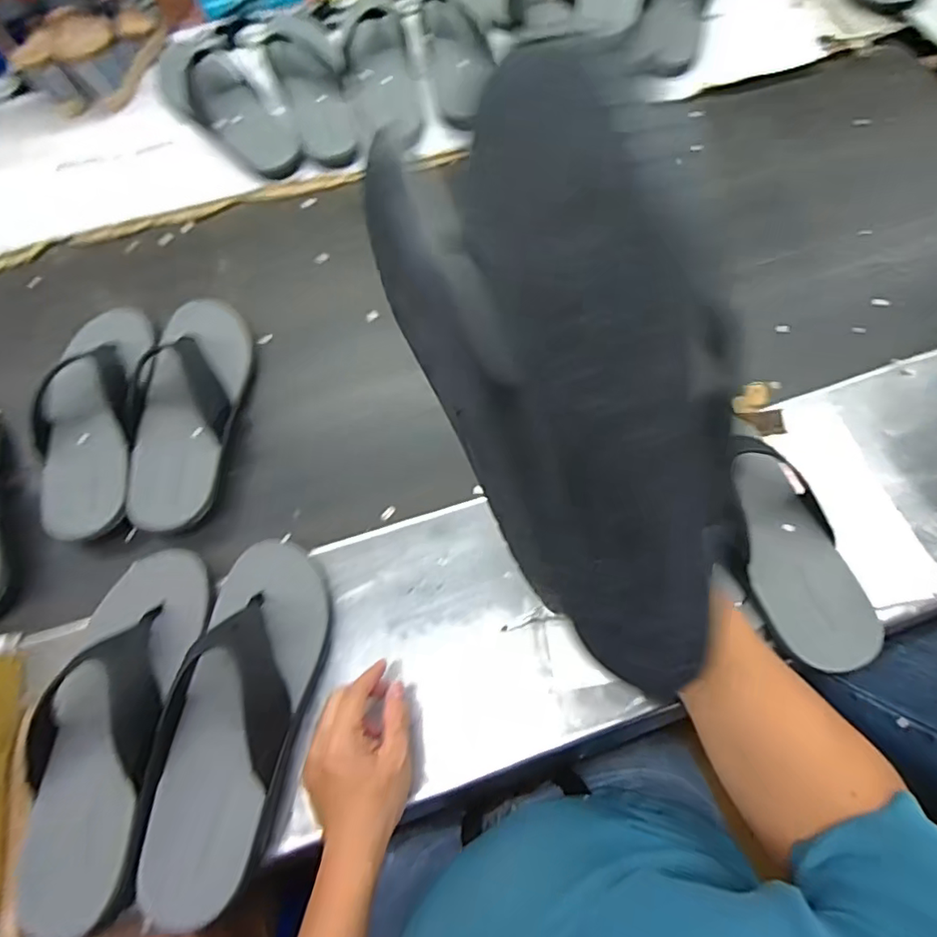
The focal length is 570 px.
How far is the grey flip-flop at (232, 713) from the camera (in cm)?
46.0
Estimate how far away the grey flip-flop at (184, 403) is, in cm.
61.3
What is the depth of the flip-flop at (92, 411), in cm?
60.3
